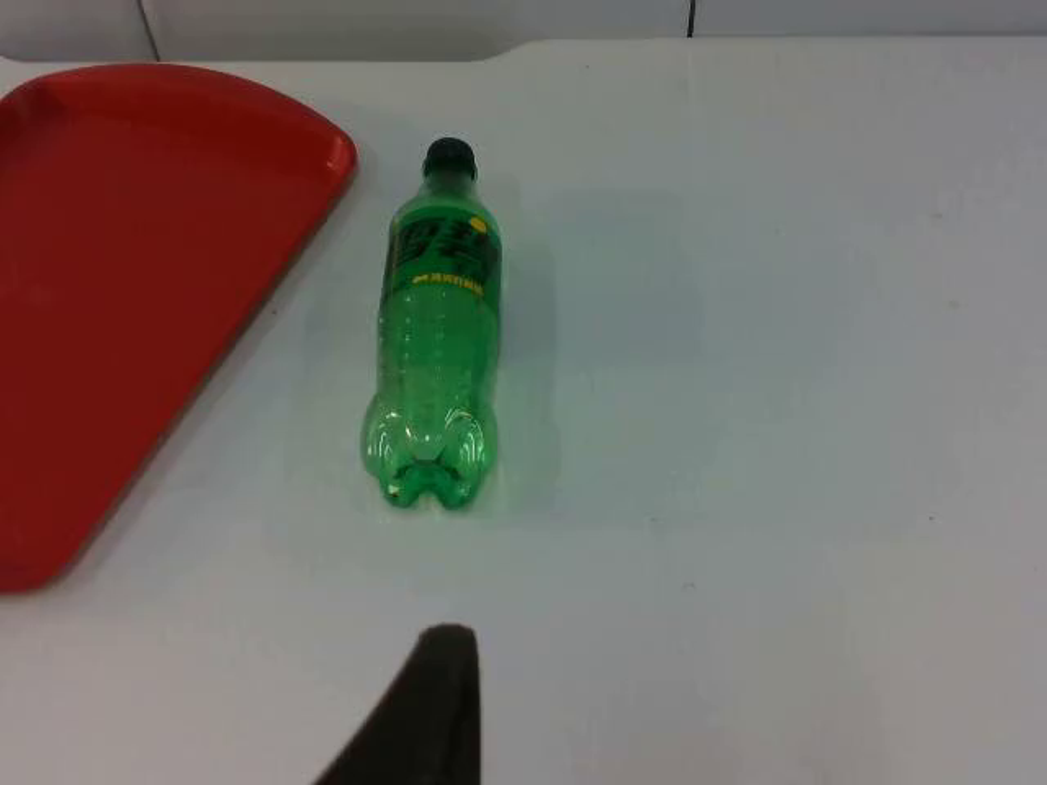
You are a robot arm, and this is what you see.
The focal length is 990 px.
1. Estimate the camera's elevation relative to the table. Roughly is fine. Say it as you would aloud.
thirty-nine centimetres
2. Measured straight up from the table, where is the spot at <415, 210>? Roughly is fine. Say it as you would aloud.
six centimetres
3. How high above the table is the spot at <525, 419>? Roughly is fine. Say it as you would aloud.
zero centimetres
